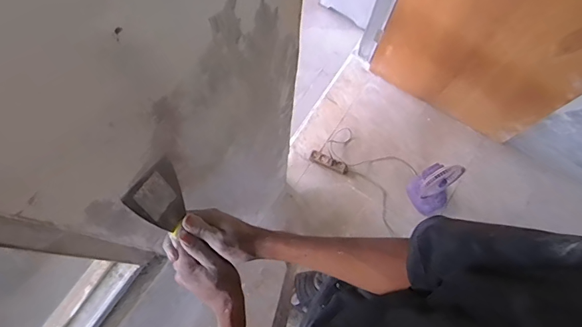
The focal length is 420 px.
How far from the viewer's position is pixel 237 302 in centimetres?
54.4

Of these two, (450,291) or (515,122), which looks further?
(515,122)

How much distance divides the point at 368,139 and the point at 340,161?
0.534ft

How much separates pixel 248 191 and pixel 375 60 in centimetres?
102.3

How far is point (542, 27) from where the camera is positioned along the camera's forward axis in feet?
4.011

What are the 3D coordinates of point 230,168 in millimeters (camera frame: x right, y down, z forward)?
(-112, 9, 771)

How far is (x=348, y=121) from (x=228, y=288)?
138.2cm

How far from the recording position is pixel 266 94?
71.2cm

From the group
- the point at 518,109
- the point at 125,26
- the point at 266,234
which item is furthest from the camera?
the point at 518,109

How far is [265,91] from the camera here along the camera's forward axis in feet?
2.256

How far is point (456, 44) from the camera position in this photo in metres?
1.475

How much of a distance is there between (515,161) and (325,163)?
32.47 inches

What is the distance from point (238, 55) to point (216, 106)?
72mm

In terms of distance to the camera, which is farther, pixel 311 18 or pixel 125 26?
pixel 311 18

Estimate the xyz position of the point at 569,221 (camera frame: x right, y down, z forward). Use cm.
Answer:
(122.2, 25.5, 183.5)

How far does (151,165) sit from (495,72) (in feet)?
4.564

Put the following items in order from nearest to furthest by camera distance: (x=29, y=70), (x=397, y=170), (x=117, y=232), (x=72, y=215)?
1. (x=29, y=70)
2. (x=72, y=215)
3. (x=117, y=232)
4. (x=397, y=170)

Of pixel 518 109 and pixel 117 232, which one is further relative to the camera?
pixel 518 109

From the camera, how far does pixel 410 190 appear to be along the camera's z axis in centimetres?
176.0

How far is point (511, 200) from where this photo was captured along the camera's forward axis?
191.6 cm

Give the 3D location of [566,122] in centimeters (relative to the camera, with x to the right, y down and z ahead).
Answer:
(100.2, -14.9, 152.3)

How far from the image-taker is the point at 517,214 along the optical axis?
1.914 m

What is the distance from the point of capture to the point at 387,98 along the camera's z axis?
1.863m
